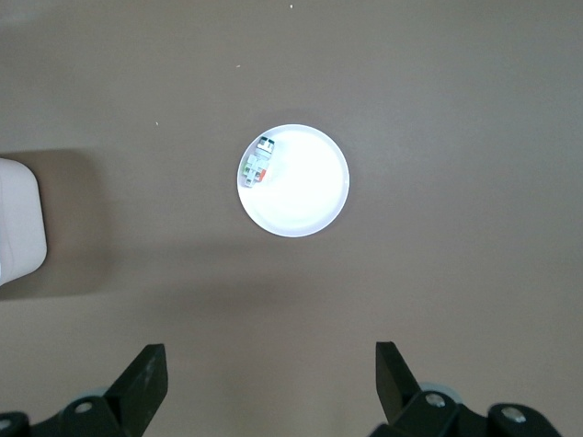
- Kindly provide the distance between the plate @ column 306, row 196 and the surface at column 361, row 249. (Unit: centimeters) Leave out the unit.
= 13.1
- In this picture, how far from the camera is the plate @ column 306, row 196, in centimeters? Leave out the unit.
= 59.9
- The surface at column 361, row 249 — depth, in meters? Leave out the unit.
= 0.606
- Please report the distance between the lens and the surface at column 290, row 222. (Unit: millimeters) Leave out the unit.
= 602
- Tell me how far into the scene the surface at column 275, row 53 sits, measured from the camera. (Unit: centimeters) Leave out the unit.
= 58.4
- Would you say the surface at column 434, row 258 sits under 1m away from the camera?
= yes
